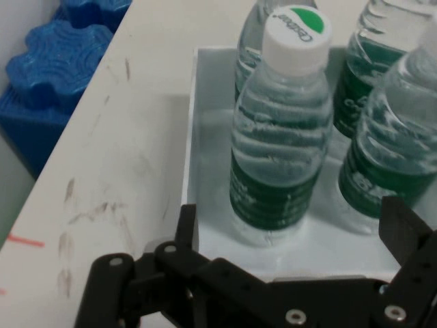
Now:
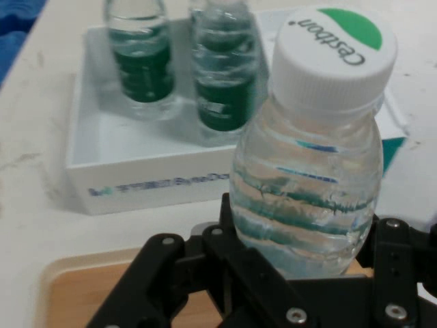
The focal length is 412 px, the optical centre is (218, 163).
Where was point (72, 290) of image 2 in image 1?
out of view
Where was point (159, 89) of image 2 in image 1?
hidden
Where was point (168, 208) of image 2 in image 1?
hidden
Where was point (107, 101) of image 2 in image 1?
[209, 140]
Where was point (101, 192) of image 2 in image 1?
hidden
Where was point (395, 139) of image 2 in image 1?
out of view
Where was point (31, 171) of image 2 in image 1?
[112, 230]
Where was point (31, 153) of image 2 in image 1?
[112, 202]
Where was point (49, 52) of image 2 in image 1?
[138, 61]
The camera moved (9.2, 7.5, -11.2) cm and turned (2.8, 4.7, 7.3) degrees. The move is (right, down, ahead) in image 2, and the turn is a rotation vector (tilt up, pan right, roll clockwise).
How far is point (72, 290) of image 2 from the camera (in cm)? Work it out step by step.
In image 1: out of view, so can't triangulate
Estimated depth ~ 35.3 cm
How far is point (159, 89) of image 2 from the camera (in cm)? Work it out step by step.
In image 1: hidden, so can't triangulate
Estimated depth ~ 44.4 cm
